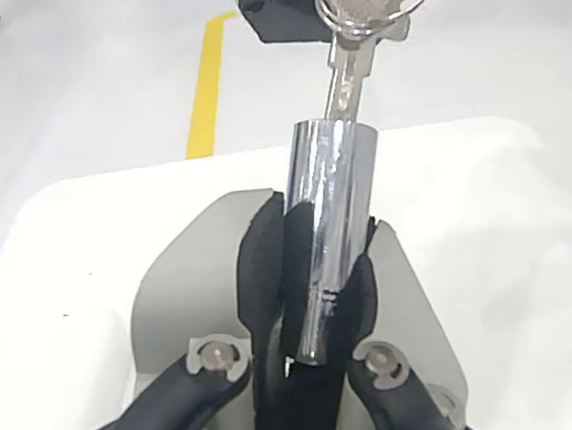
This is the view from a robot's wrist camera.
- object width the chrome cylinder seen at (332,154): 1.8 cm
